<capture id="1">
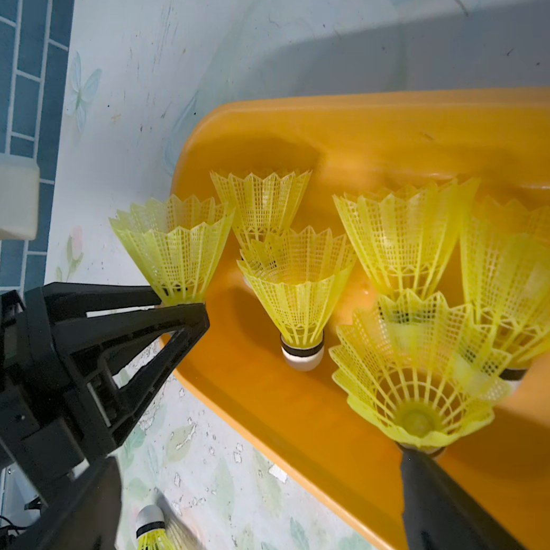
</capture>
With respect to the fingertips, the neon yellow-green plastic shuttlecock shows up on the right side of the frame.
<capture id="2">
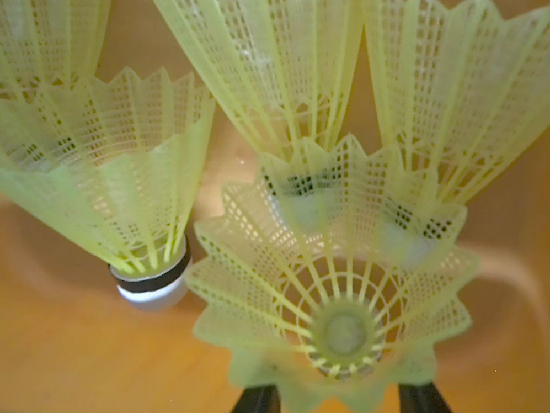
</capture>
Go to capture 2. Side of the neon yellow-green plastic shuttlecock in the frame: left.
